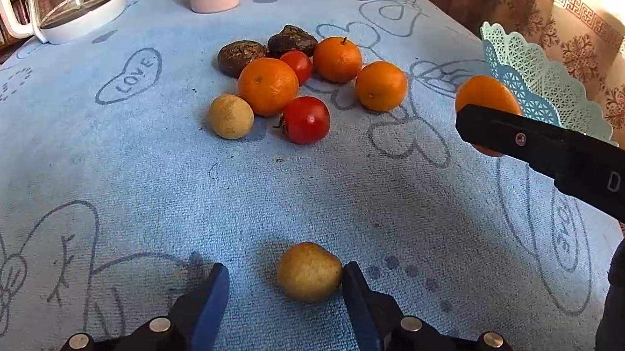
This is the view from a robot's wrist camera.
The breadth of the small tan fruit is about 2.7 centimetres.
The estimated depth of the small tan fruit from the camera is 11.0 centimetres.
